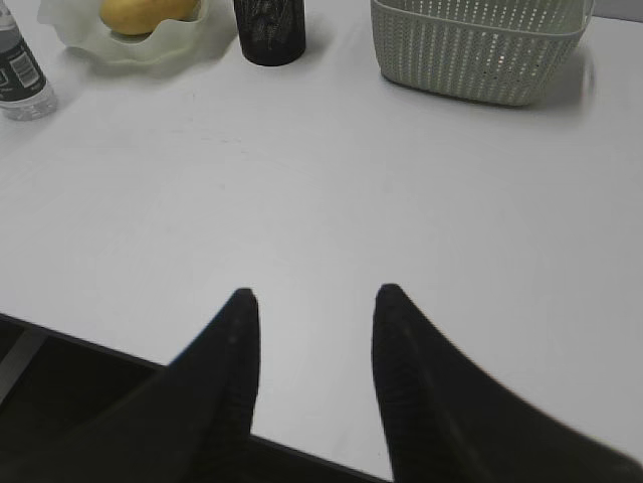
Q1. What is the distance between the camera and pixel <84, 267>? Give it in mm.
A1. Its depth is about 403mm.

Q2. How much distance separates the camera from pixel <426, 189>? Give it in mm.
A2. Maybe 440mm.

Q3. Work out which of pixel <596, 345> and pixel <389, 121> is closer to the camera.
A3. Pixel <596, 345>.

